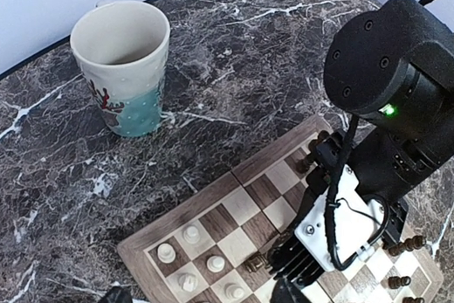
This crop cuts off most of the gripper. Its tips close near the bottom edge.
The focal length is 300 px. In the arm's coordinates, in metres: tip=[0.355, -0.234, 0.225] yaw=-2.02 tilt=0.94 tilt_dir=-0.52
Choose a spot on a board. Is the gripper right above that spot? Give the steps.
Board: pixel (243, 210)
Going straight down, the gripper lands at: (183, 297)
Error right in the picture ≈ 0.061 m
Error up in the picture ≈ 0.086 m
Picture right, in the arm's axes = (cos(yaw), sin(yaw)) = (cos(-2.02), sin(-2.02)) = (-0.434, -0.901)
Picture up, in the arm's axes = (-sin(yaw), cos(yaw)) = (0.901, -0.434)
Move = error right × picture right + error up × picture up = 0.061 × (-0.434, -0.901) + 0.086 × (0.901, -0.434) = (0.051, -0.092) m
New position = tip + move = (0.355, -0.234) + (0.051, -0.092) = (0.406, -0.326) m
Distance to move = √(0.051² + (-0.092)²) = 0.105 m
Lined up (within 0.02 m)? 0.105 ≥ 0.02, so no
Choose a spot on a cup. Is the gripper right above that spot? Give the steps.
Cup: pixel (119, 42)
Going straight down, the gripper lands at: (183, 297)
Error right in the picture ≈ -0.074 m
Error up in the picture ≈ 0.243 m
Picture right, in the arm's axes = (cos(yaw), sin(yaw)) = (cos(-2.02), sin(-2.02)) = (-0.434, -0.901)
Picture up, in the arm's axes = (-sin(yaw), cos(yaw)) = (0.901, -0.434)
Move = error right × picture right + error up × picture up = -0.074 × (-0.434, -0.901) + 0.243 × (0.901, -0.434) = (0.251, -0.039) m
New position = tip + move = (0.355, -0.234) + (0.251, -0.039) = (0.606, -0.273) m
Distance to move = √(0.251² + (-0.039)²) = 0.254 m
Lined up (within 0.02 m)? 0.254 ≥ 0.02, so no
